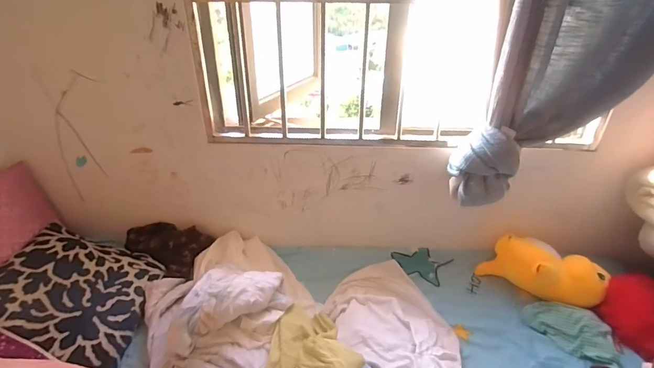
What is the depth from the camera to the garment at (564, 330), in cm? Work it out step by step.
Edges: (521, 314), (615, 344)
Actual span across the line of sight ≈ 28.0 cm
Apparent span = √((615 - 521)² + (344 - 314)²) = 99 px
Focal length ≈ 380 px
Distance = focal length · actual span / apparent span = 380 · 28.0 / 99 = 107.5 cm
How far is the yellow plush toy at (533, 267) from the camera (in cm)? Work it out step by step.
Edges: (495, 253), (605, 293)
Actual span across the line of sight ≈ 36.0 cm
Apparent span = √((605 - 495)² + (293 - 253)²) = 117 px
Distance = focal length · actual span / apparent span = 380 · 36.0 / 117 = 116.9 cm
